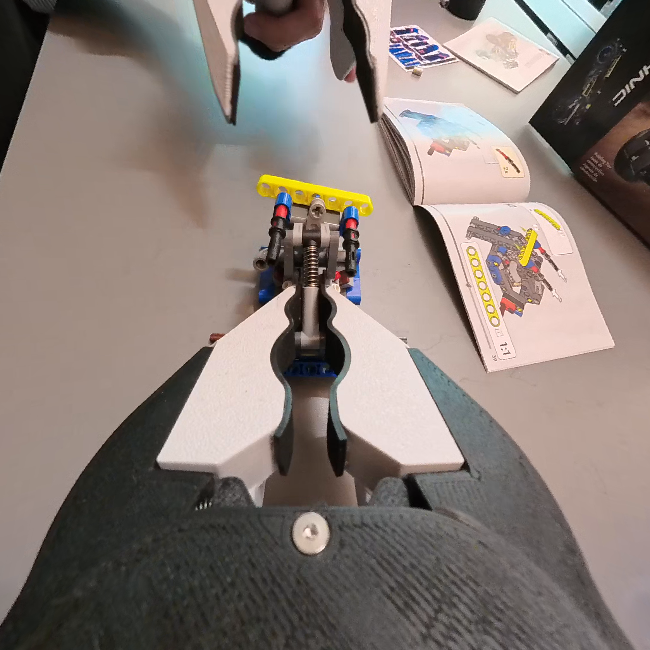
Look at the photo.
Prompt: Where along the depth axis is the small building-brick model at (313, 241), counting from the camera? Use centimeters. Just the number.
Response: 13.5

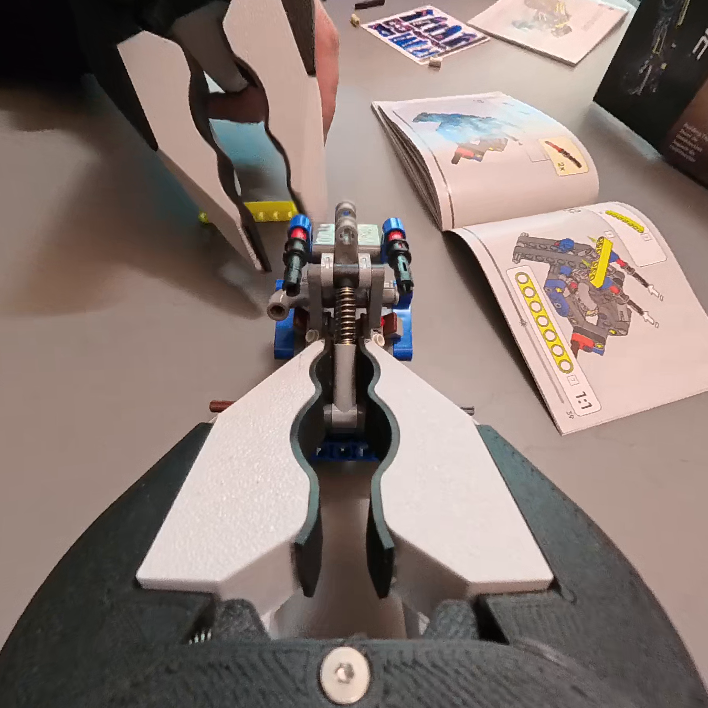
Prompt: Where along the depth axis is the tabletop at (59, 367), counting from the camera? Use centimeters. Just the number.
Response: 18.6

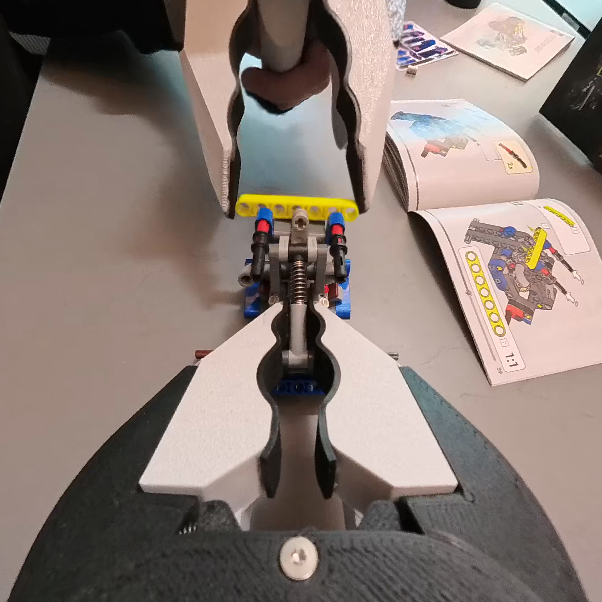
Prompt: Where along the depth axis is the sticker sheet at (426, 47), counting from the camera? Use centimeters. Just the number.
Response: 37.8

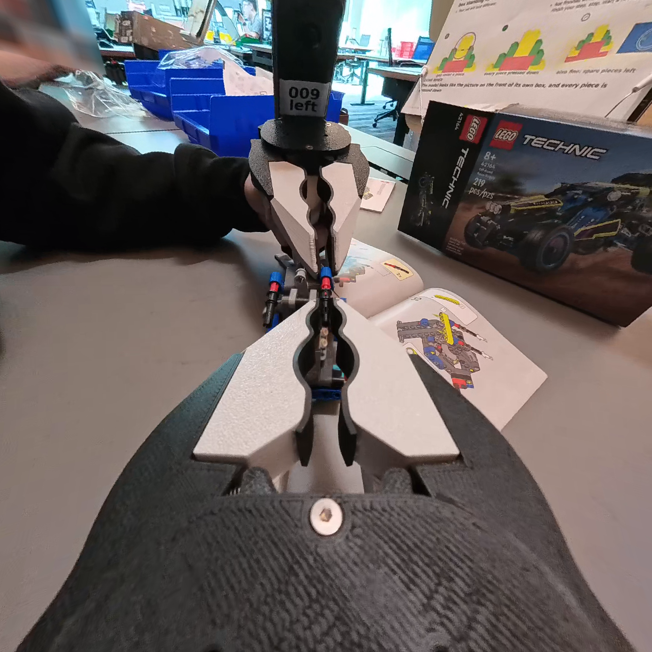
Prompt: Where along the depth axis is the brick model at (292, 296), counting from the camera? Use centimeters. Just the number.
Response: 16.4

